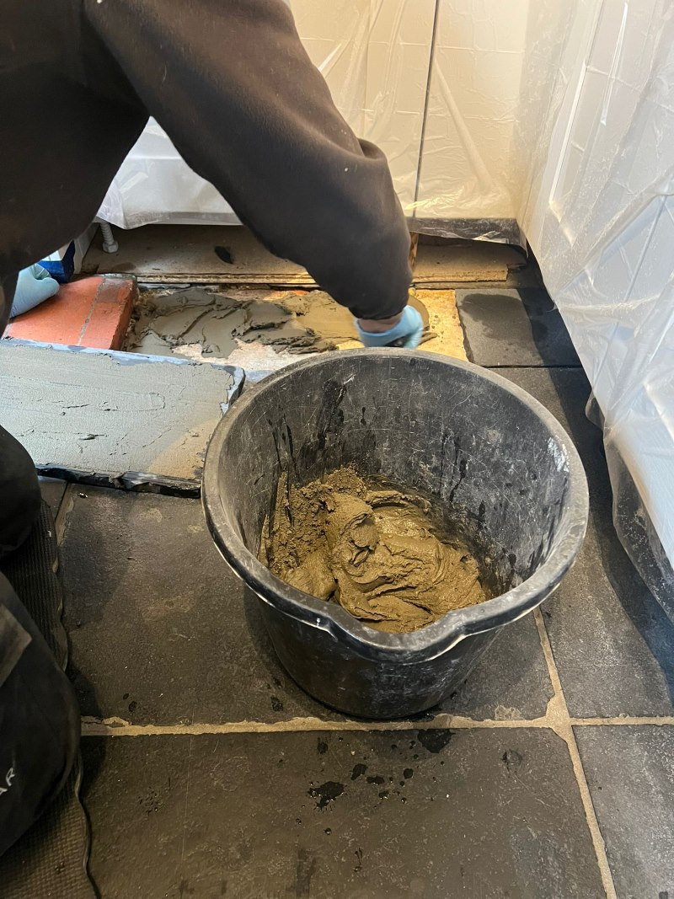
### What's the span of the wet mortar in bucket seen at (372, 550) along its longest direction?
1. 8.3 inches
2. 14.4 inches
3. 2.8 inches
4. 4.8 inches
1.

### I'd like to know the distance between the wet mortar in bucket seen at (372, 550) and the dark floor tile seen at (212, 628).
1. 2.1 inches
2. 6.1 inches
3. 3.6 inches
2.

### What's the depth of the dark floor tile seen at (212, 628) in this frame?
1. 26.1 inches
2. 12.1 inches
1.

